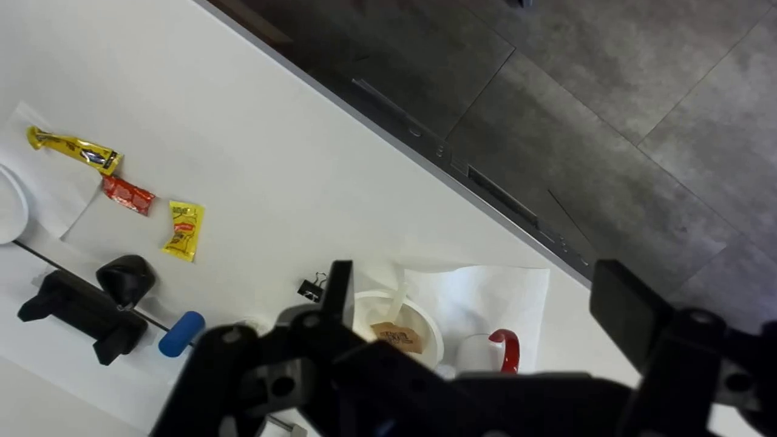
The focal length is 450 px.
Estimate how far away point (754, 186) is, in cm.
130.9
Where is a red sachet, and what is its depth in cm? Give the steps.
Position in the image: (128, 195)
Edge pixels: (102, 182), (151, 206)
Span in pixels = sqrt((151 - 102)^2 + (206 - 182)^2) = 55 px
Actual span ≈ 6.2 cm
Distance = focal length * actual span / span in pixels = 450 * 6.2 / 55 = 50.7 cm
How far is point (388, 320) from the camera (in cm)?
53.0
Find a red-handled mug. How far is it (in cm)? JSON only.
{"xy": [509, 352], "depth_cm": 47.6}
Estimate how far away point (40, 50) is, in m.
0.482
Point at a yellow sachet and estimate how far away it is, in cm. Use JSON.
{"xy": [185, 231], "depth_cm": 54.9}
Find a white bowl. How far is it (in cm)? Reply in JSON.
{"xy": [435, 331], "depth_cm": 50.7}
